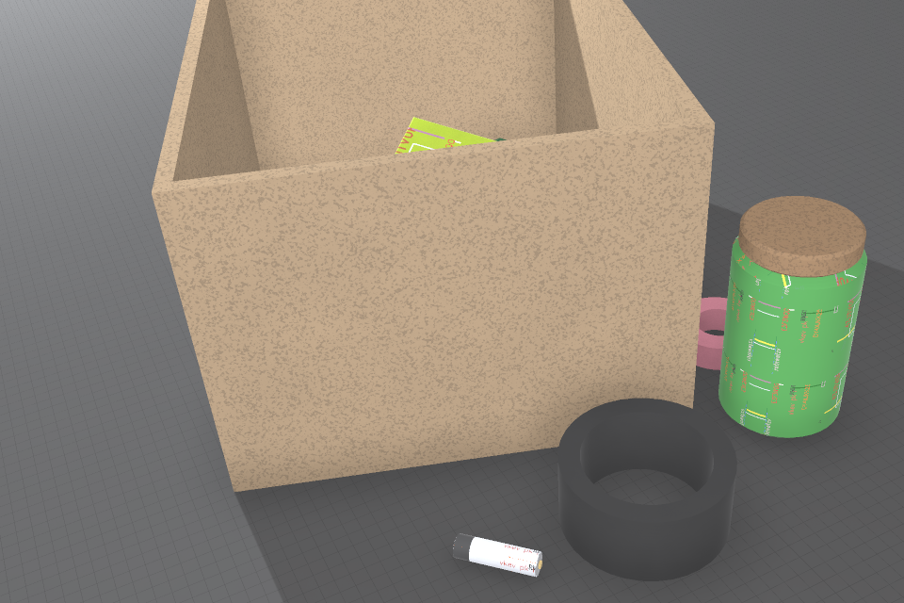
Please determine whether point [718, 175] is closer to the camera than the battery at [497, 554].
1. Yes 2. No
2

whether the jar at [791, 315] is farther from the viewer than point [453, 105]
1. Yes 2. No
2

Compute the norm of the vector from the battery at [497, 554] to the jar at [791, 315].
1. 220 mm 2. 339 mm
1

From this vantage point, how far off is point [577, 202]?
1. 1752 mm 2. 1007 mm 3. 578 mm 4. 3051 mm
3

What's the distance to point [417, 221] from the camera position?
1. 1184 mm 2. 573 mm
2

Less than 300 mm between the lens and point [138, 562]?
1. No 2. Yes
1

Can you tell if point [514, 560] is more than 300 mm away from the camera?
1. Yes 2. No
1

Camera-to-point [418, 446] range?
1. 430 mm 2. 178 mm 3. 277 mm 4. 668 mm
4

